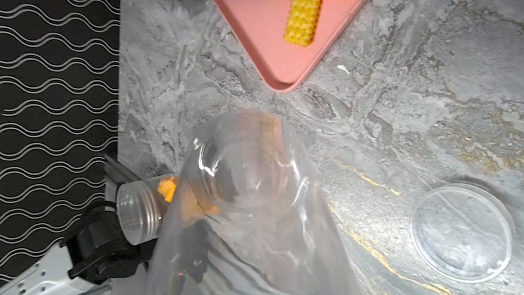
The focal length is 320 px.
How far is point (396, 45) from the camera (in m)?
0.261
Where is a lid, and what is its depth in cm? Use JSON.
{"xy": [459, 221], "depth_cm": 23.7}
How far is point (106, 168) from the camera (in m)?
0.748
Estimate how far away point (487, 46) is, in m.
0.217
